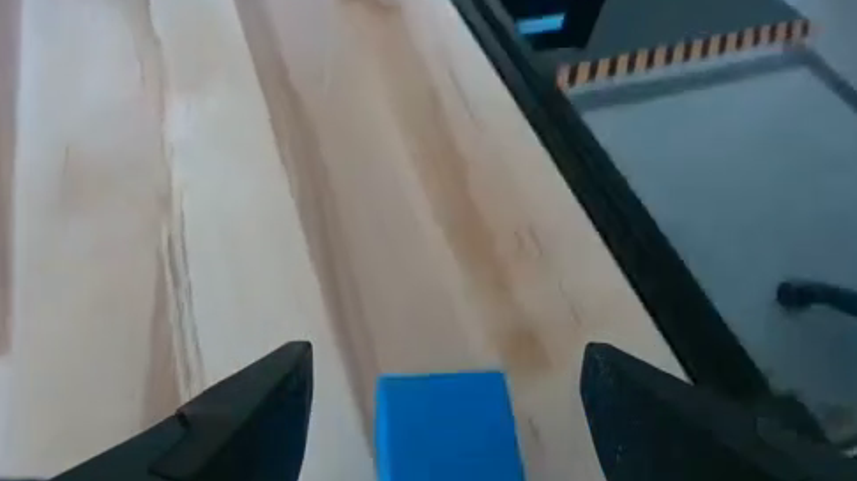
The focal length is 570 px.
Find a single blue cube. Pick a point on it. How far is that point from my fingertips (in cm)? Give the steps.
Where the fingertips would meet: at (458, 372), depth: about 11.0 cm
Single blue cube: at (447, 453), depth: about 11.9 cm
Forward = object depth - fingertip depth = 11.9 - 11.0 = 0.9 cm
Right of the fingertips: about -0.1 cm
Down from the fingertips: about 1.9 cm
Total distance = sqrt(forward^2 + right^2 + down^2) = sqrt(0.9^2 + (-0.1)^2 + 1.9^2) = 2.1 cm
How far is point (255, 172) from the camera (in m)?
0.199
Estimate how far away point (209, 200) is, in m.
0.191
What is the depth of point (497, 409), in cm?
12.4
